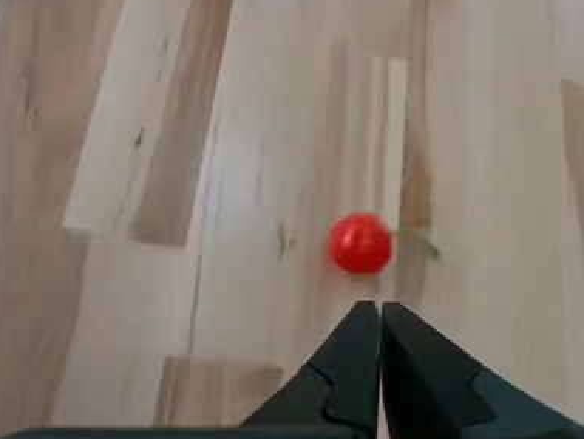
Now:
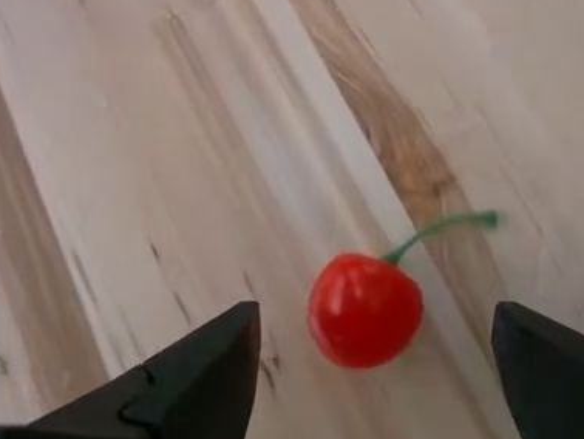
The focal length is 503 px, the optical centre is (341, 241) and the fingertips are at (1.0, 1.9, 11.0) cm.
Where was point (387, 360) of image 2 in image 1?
[360, 272]
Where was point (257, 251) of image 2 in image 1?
[314, 188]
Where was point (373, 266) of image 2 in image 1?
[377, 230]
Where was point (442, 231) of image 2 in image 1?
[409, 244]
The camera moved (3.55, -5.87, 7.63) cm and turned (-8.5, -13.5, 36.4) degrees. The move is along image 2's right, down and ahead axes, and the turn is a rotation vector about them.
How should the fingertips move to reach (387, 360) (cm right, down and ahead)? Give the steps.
Match in image 1: (360, 272)
Lens distortion: small
Without the rotation = (360, 272) rotated by (8.5, 13.5, -36.4) degrees = (466, 146)
Shift in y = 146 - 360 = -214 px
Pixels from centre = 146 - 241 = -95 px
Depth = (focal length * move down - pixels from centre * move ahead) / shift = (503 * (-5.87) - (-95) * 7.63) / (-214) = (-2952.61 - (-724.85)) / (-214) = -2227.76 / (-214) = 10.4 cm
Right of the camera = (x - centre x) * depth / focal length = (387 - 341) * 10.4 / 503 = 1.0 cm
Down from the camera = (y - centre y) * depth / focal length = (360 - 241) * 10.4 / 503 = 2.5 cm
From the fingertips = (right, down, depth) - fingertips = (1.0, 2.5, 10.4) - (1.0, 1.9, 11.0) = (0.0, 0.6, -0.6) cm
Between the fingers? yes
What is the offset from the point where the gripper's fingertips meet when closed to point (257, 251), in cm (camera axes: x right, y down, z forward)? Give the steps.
Match in image 1: (314, 188)
Lens distortion: small
Without the rotation = (314, 188) rotated by (8.5, 13.5, -36.4) degrees = (376, 105)
Shift in y = 105 - 251 = -146 px
Pixels from centre = 105 - 241 = -136 px
Depth = (focal length * move down - pixels from centre * move ahead) / shift = (503 * (-5.87) - (-136) * 7.63) / (-146) = (-2952.61 - (-1037.68)) / (-146) = -1914.93 / (-146) = 13.1 cm
Right of the camera = (x - centre x) * depth / focal length = (257 - 341) * 13.1 / 503 = -2.2 cm
Down from the camera = (y - centre y) * depth / focal length = (251 - 241) * 13.1 / 503 = 0.3 cm
From the fingertips = (right, down, depth) - fingertips = (-2.2, 0.3, 13.1) - (1.0, 1.9, 11.0) = (-3.2, -1.6, 2.1) cm
Between the fingers? no
